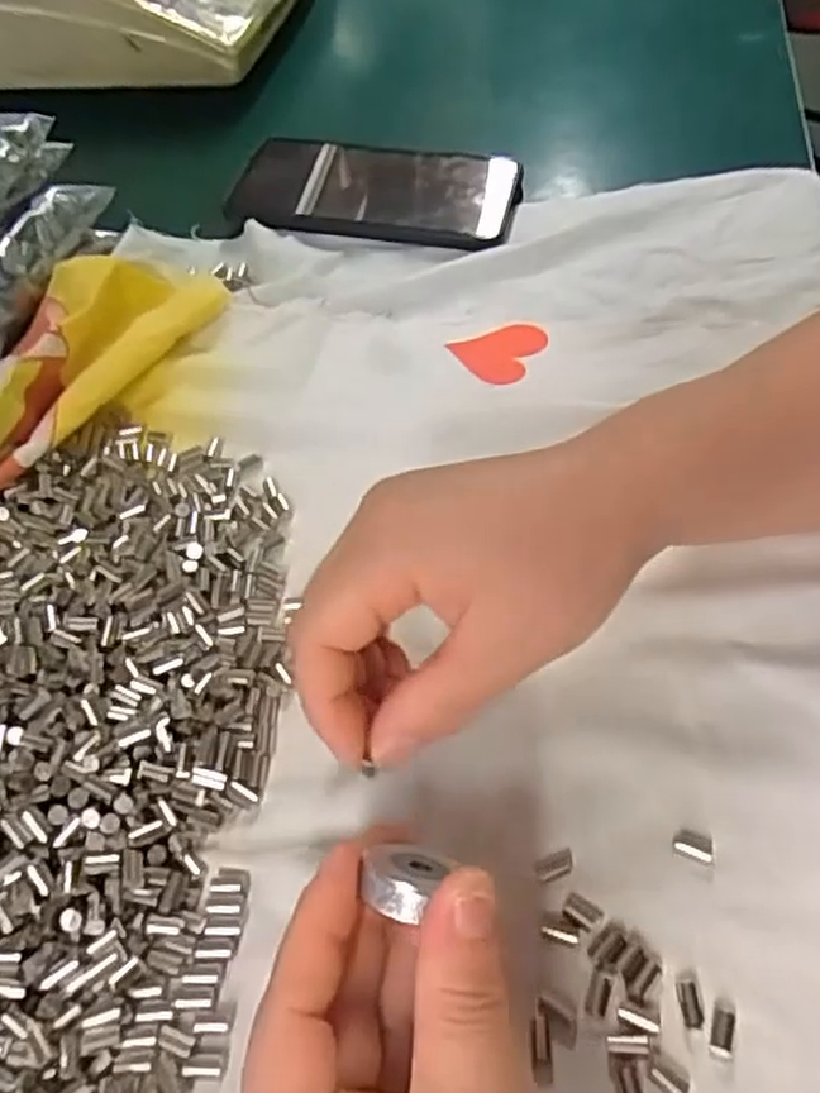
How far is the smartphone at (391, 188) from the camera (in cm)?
50.2
